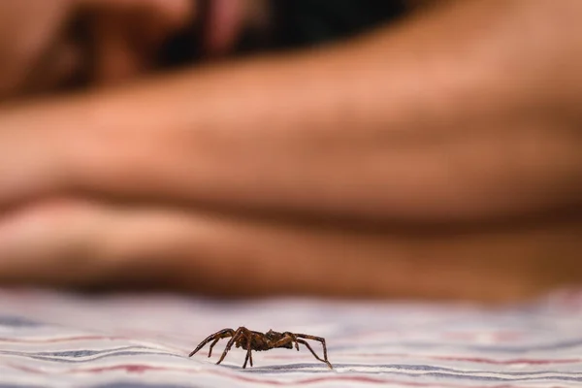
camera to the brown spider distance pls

I'd estimate 25.4 cm.

